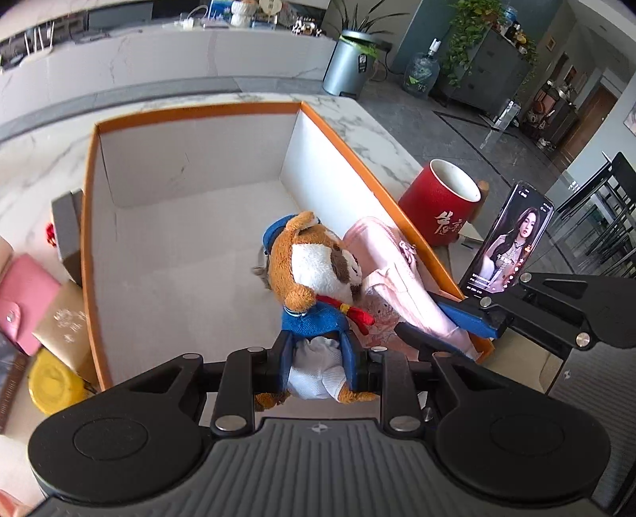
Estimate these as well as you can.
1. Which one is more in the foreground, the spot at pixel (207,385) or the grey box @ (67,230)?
It's the spot at pixel (207,385).
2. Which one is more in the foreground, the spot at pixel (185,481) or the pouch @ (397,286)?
It's the spot at pixel (185,481).
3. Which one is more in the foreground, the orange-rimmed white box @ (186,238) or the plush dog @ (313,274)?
It's the plush dog.
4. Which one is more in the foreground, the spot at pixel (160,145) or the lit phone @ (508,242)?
It's the spot at pixel (160,145).
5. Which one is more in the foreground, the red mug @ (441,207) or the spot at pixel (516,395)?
It's the spot at pixel (516,395).
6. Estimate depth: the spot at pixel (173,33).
990 millimetres.
